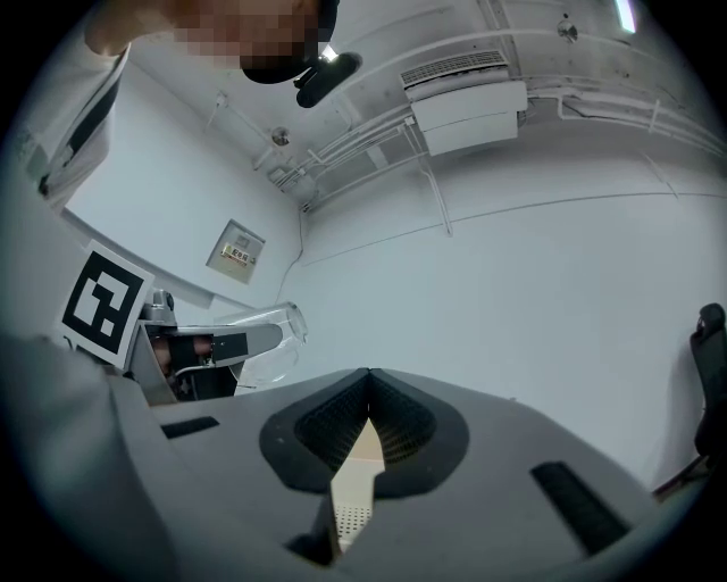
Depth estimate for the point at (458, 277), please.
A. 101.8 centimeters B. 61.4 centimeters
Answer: A
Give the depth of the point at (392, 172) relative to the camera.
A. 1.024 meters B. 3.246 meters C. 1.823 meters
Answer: C
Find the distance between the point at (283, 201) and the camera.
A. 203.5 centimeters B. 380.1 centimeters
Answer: A
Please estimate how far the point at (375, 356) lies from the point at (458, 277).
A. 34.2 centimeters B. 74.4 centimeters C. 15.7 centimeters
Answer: B
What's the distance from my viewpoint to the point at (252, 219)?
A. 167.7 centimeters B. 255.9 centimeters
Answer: A
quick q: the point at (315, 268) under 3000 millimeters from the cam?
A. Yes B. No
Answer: A
